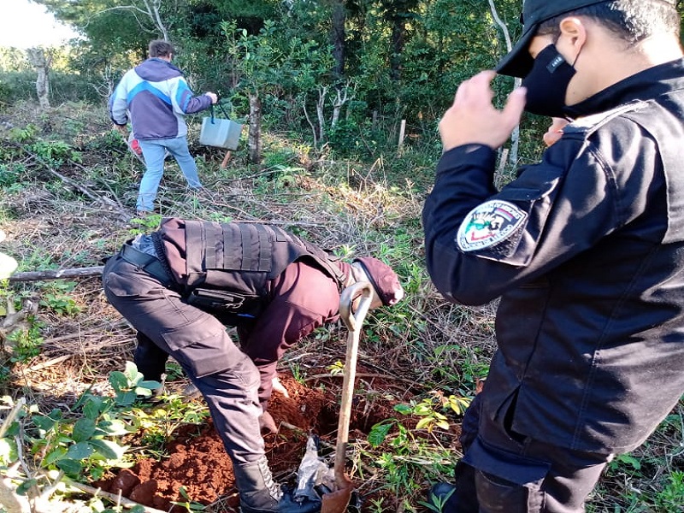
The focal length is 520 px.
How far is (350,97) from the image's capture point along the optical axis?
9.26 m

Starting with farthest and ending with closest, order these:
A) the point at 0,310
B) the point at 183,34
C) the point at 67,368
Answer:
1. the point at 183,34
2. the point at 67,368
3. the point at 0,310

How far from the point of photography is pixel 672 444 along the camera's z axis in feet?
8.81

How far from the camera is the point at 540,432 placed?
1.32 metres

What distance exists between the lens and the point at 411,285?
147 inches

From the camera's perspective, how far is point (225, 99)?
8.84 meters

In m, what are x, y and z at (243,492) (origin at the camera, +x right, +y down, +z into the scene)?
(-0.41, 0.97, 2.15)

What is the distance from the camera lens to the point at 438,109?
37.5 ft

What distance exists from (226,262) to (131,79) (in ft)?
14.1

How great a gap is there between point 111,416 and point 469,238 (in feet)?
5.52

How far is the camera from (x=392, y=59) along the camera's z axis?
37.7 feet

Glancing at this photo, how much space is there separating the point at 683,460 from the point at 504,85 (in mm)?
8112

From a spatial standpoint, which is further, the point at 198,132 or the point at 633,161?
the point at 198,132

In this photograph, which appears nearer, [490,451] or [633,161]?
[633,161]

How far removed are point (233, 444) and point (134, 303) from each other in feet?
2.24

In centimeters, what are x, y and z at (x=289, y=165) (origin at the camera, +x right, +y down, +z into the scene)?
(-71, -123, 703)

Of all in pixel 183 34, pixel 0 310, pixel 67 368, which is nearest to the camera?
pixel 0 310

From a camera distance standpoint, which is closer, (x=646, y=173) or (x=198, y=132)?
(x=646, y=173)

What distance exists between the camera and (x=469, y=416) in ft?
6.26

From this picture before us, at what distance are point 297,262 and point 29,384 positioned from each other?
74.2 inches

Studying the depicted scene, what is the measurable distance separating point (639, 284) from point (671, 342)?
24cm

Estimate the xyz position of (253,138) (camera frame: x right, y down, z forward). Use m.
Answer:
(-1.21, -1.60, 7.09)

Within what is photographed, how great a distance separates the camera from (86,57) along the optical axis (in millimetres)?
15359
